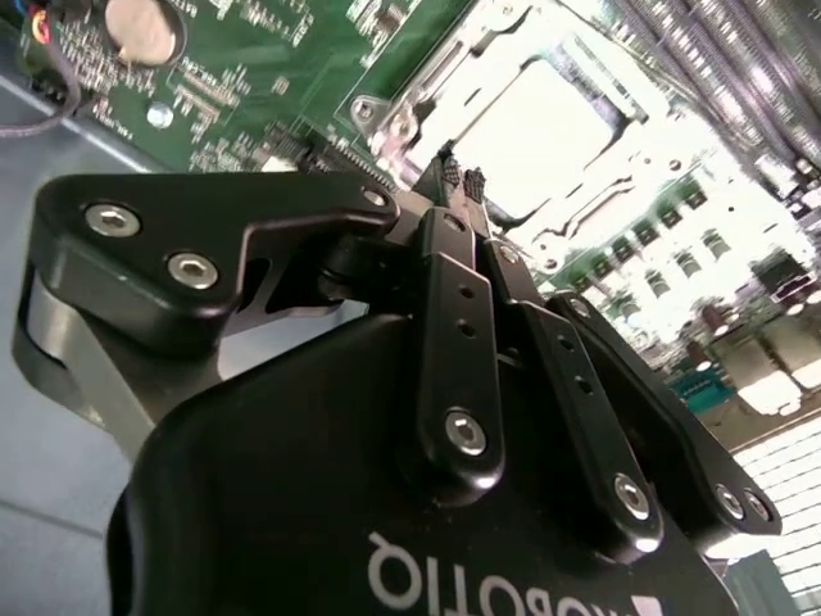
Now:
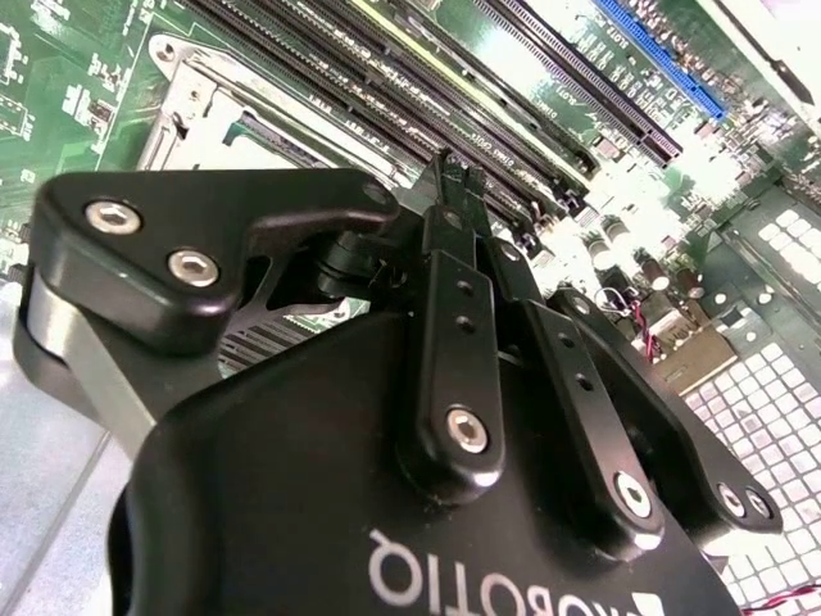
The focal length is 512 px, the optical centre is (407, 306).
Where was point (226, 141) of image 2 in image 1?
[520, 65]
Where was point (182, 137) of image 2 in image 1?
[476, 54]
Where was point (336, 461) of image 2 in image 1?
on the gripper
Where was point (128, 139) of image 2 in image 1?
[404, 54]
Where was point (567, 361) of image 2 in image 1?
on the gripper
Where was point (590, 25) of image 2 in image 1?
out of view
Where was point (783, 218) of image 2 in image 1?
out of view
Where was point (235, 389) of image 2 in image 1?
on the gripper
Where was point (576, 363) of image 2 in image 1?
on the gripper
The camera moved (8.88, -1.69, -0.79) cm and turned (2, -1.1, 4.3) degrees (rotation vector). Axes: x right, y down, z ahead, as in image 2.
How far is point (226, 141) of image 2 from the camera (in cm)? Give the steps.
Match in image 1: (520, 65)
Lens distortion: small
With the camera's turn undone = (520, 65) rotated by (-2, 1.1, -4.3) degrees = (511, 78)
Disparity in x = 511 - 226 = 285 px
Pixels from centre = 511 - 407 = 104 px
Depth = (focal length * move right - pixels from centre * move ahead) / disparity = (512 * 8.88 - 104 * (-0.79)) / 285 = (4546.56 - (-82.16)) / 285 = 4628.72 / 285 = 16.2 cm
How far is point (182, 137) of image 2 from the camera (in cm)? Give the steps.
Match in image 1: (476, 54)
Lens distortion: small
With the camera's turn undone = (476, 54) rotated by (-2, 1.1, -4.3) degrees = (467, 71)
Disparity in x = 467 - 182 = 285 px
Pixels from centre = 467 - 407 = 60 px
Depth = (focal length * move right - pixels from centre * move ahead) / disparity = (512 * 8.88 - 60 * (-0.79)) / 285 = (4546.56 - (-47.4)) / 285 = 4593.96 / 285 = 16.1 cm
